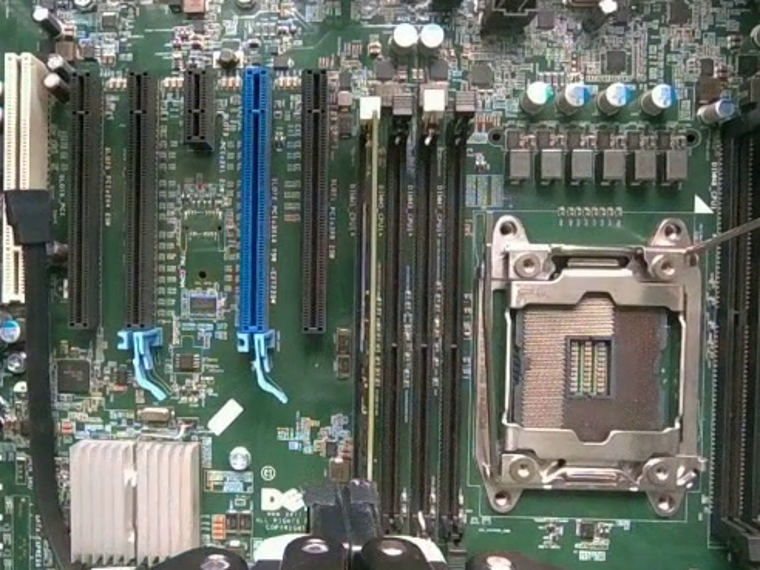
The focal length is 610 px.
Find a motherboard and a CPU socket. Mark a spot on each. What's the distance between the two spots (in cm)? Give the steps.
Motherboard: at (298, 258), depth ~ 21.7 cm
CPU socket: at (587, 329), depth ~ 20.9 cm
Difference across the image ~ 10.3 cm
Depth difference = 21.7 - 20.9 = 0.8 cm
Total distance = sqrt(difference across the image**2 + depth difference**2) = sqrt(10.3**2 + 0.8**2) = 10.3 cm
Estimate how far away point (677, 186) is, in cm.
20.9
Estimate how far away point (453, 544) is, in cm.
20.4
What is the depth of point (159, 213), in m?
0.219
